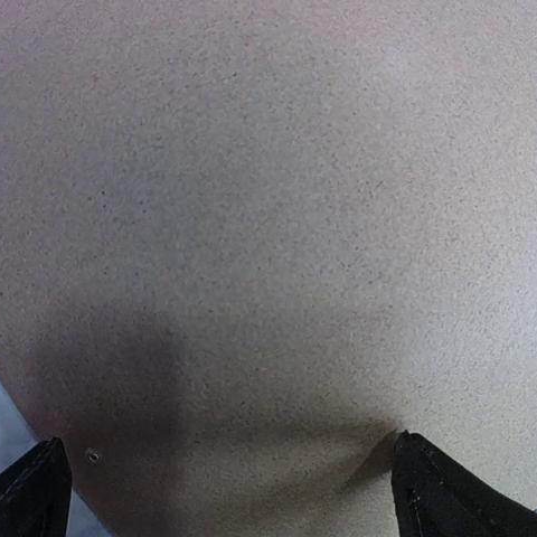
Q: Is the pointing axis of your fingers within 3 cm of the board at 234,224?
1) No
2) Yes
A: 1
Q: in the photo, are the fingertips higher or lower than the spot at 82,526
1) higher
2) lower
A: 1
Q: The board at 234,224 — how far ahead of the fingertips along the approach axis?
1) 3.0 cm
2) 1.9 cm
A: 1
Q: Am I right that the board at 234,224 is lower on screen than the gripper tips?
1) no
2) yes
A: 1
